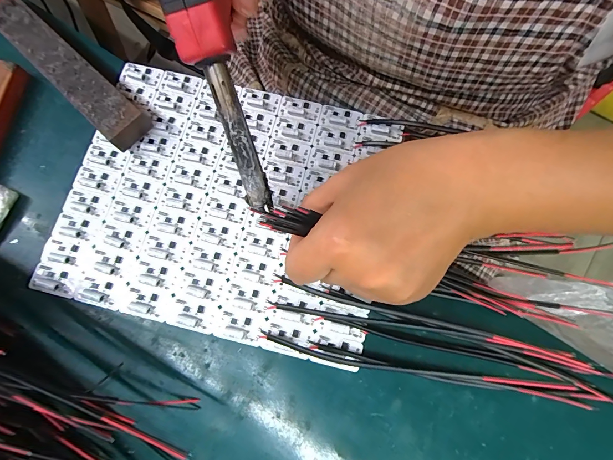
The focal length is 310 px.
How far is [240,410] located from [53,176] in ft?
0.754

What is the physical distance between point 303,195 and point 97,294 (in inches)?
6.52

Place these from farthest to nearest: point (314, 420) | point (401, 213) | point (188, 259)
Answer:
point (188, 259) > point (314, 420) > point (401, 213)

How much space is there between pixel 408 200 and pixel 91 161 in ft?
0.799

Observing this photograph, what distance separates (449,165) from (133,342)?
0.233m

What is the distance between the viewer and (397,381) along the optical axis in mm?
216

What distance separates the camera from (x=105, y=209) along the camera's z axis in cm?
24.1

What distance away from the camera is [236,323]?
22.2 centimetres

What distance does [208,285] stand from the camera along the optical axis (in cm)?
22.8

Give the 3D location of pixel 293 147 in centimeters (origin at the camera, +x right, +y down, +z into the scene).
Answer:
(-1.1, -6.7, 25.3)

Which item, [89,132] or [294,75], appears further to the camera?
[294,75]

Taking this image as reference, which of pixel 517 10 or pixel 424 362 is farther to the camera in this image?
pixel 424 362

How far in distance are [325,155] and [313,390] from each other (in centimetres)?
17.5

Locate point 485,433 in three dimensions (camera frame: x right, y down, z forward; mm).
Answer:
(120, 137, 210)

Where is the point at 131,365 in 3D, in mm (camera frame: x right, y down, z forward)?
(-122, 95, 218)

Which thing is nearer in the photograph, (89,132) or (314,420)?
(314,420)

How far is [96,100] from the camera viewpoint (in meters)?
0.234

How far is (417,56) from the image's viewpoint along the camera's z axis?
20.9cm

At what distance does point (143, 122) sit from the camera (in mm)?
240

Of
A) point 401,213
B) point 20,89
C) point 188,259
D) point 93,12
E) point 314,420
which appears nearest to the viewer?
point 401,213

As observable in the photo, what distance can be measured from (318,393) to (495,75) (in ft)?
0.802

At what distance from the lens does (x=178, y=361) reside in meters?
0.218

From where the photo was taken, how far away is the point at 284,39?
30.5 cm
